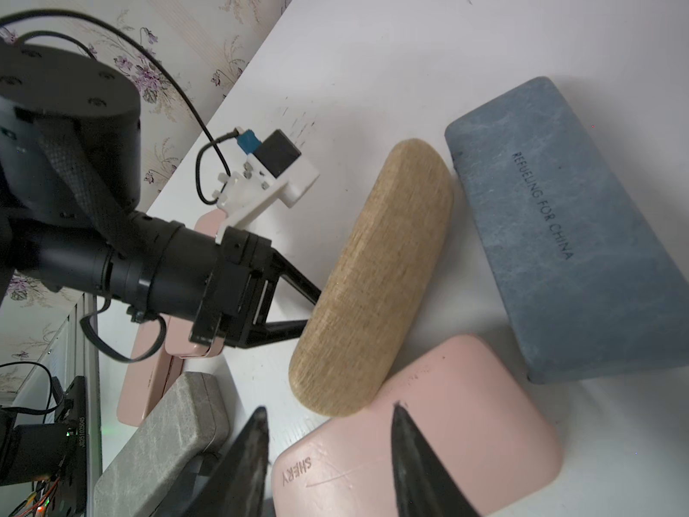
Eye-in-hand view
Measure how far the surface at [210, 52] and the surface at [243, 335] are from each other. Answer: 584 mm.
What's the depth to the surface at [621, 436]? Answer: 145 mm.
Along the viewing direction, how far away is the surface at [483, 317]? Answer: 188 mm.
